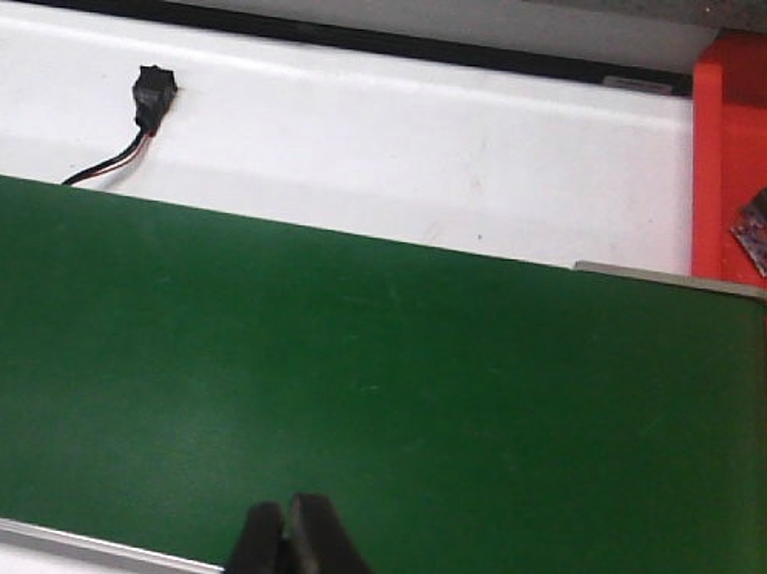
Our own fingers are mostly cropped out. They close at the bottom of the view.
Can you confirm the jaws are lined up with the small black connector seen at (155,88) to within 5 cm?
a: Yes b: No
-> b
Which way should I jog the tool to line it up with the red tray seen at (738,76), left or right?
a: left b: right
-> b
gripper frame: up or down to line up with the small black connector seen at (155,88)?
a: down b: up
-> b
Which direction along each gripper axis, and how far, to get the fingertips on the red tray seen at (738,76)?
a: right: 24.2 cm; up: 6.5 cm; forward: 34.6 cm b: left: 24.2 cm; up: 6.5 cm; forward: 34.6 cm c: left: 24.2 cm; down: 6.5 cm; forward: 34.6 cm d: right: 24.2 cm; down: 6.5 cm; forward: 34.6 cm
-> a
